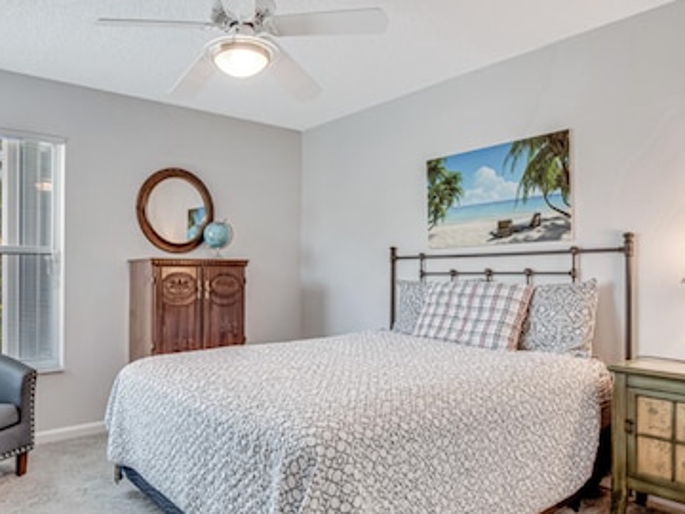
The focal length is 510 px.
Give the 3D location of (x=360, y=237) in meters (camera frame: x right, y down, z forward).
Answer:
(0.12, -0.17, 4.66)

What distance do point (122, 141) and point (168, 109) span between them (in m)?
0.51

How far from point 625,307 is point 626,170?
0.79 metres

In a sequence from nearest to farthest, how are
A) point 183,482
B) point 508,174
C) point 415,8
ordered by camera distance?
1. point 183,482
2. point 415,8
3. point 508,174

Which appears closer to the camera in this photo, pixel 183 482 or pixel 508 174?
pixel 183 482

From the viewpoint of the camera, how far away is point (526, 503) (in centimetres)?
231

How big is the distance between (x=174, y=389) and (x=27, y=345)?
202 cm

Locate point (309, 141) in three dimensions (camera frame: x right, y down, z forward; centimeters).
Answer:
(-37, -114, 520)

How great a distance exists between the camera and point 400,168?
436 cm

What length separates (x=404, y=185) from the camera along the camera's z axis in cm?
434

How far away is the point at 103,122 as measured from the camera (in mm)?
3834

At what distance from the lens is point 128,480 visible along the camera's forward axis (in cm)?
278

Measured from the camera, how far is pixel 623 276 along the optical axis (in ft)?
10.6

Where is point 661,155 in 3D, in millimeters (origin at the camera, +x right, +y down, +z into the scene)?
(1700, -543, 3158)

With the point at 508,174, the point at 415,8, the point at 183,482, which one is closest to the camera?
the point at 183,482

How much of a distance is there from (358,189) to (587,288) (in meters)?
2.12

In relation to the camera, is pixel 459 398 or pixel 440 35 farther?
pixel 440 35

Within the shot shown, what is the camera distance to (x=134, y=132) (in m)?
4.00

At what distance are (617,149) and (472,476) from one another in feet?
7.25

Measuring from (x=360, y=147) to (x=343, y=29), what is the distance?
7.95 feet

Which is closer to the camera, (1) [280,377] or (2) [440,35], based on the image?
(1) [280,377]

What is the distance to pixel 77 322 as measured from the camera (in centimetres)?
363

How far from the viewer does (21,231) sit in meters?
3.48
